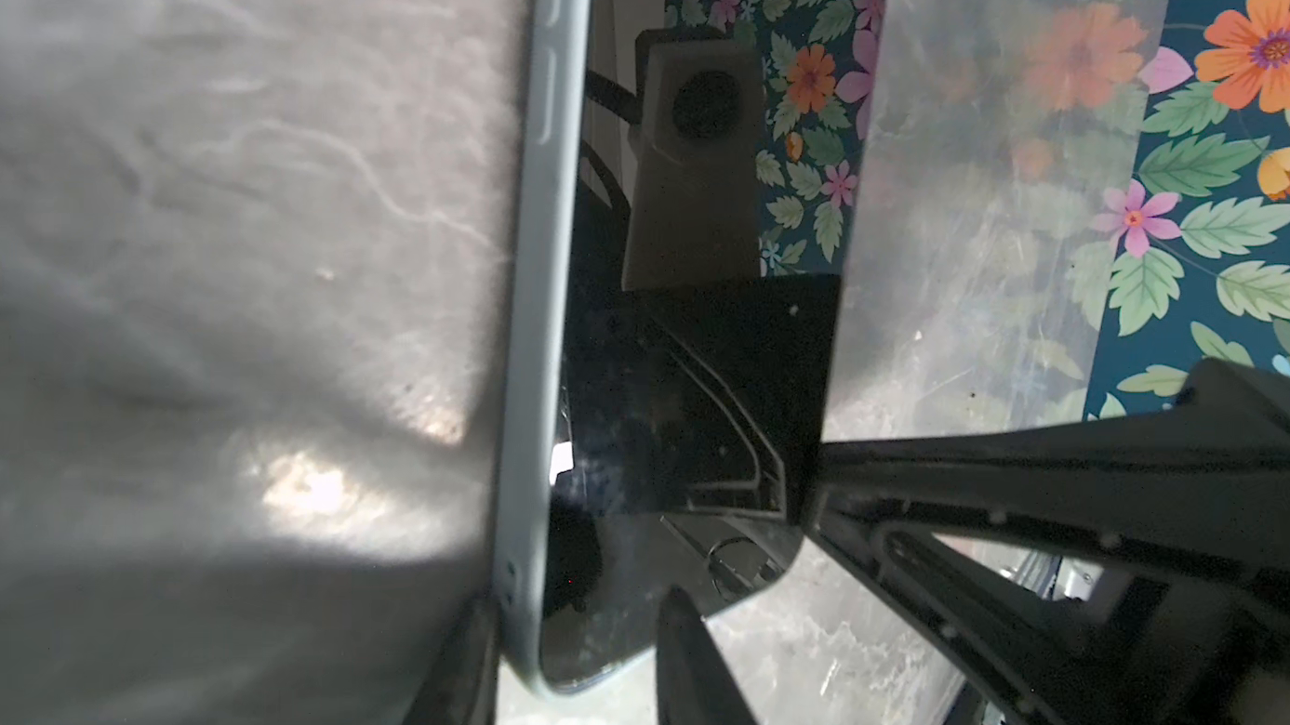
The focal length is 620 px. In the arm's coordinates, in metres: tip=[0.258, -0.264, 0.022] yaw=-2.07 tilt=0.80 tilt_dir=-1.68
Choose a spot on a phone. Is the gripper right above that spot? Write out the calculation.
Phone: pixel (616, 526)
Where the gripper would land: (557, 614)
Error right in the picture ≈ 0.011 m
Error up in the picture ≈ 0.011 m
Picture right, in the arm's axes = (cos(yaw), sin(yaw)) = (cos(-2.07), sin(-2.07)) = (-0.479, -0.878)
Picture up, in the arm's axes = (-sin(yaw), cos(yaw)) = (0.878, -0.479)
Move = error right × picture right + error up × picture up = 0.011 × (-0.479, -0.878) + 0.011 × (0.878, -0.479) = (0.004, -0.015) m
New position = tip + move = (0.258, -0.264) + (0.004, -0.015) = (0.262, -0.279) m
Length of the move = √(0.004² + (-0.015)²) = 0.016 m
Lined up (within 0.02 m)? 0.016 < 0.02, so yes
